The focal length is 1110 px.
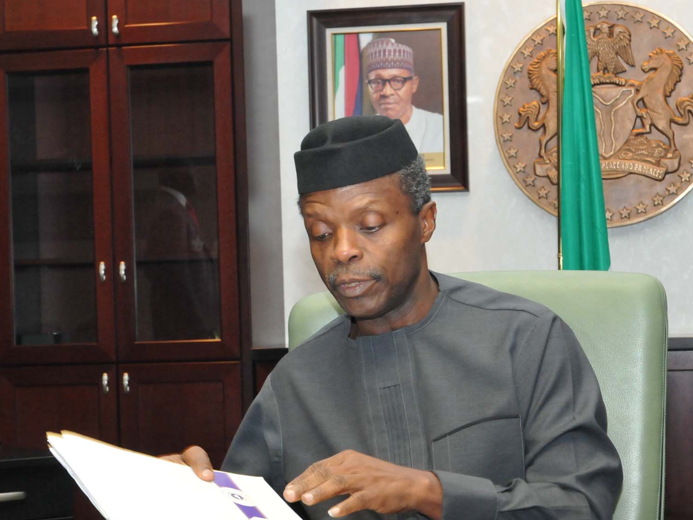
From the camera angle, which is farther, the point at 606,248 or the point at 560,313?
the point at 606,248

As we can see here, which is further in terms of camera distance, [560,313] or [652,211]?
[652,211]

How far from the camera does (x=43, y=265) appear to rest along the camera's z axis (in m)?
3.76

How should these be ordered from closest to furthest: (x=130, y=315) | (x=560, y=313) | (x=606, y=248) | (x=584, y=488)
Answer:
(x=584, y=488) < (x=560, y=313) < (x=606, y=248) < (x=130, y=315)

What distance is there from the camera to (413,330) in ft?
5.81

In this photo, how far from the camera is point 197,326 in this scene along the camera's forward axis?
3.65m

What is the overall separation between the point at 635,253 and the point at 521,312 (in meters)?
2.29

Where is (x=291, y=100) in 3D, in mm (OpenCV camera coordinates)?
(-202, -585, 4111)

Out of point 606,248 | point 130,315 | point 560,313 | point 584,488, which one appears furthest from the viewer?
point 130,315

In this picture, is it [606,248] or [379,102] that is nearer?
[606,248]

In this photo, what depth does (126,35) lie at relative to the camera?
12.1 feet

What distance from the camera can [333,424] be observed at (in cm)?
170

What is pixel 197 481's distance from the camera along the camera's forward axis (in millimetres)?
1146

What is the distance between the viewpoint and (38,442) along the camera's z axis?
3712 millimetres

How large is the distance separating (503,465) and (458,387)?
137mm

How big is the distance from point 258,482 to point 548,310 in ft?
2.09

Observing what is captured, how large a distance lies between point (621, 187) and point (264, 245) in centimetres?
125

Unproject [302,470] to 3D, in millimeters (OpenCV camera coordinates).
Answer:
(-68, 324, 1722)

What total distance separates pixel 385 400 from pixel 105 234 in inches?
85.6

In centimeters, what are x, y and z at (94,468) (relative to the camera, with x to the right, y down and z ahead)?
(-23, 19, 104)

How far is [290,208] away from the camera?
13.5 feet

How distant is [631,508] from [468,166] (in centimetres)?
246

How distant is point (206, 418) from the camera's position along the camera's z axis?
11.9 feet
